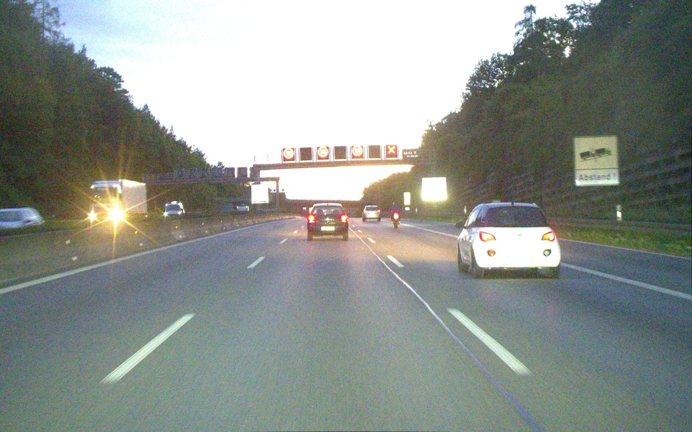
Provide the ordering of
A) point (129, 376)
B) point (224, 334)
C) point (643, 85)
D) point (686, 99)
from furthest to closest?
point (643, 85)
point (686, 99)
point (224, 334)
point (129, 376)

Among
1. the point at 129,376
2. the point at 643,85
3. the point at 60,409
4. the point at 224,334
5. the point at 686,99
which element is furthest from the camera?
the point at 643,85

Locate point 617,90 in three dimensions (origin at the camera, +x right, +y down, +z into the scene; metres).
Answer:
(14.72, -6.47, 66.46)

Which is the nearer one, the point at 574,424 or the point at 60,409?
the point at 574,424

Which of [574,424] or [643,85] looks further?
[643,85]

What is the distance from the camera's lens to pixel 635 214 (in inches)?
1887

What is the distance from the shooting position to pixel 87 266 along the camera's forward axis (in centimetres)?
2812

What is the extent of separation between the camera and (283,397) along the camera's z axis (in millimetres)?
9431

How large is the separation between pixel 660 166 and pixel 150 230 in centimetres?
2608

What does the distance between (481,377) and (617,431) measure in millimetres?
2517

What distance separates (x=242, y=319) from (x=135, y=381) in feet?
17.3

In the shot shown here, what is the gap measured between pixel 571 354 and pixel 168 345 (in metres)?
4.10

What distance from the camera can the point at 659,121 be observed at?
188ft

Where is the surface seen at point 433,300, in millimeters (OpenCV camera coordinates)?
(1349, 1324, 18496)

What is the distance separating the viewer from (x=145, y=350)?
12594 mm

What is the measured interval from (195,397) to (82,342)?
402 centimetres

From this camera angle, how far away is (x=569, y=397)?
31.3ft

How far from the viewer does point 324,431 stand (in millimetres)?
8084

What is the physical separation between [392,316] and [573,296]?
14.2 ft

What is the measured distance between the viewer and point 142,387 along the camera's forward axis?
32.5 feet

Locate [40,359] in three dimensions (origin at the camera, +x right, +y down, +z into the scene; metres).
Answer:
(-2.89, 1.40, 11.77)

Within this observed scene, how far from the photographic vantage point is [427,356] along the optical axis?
464 inches

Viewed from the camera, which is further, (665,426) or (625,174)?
(625,174)
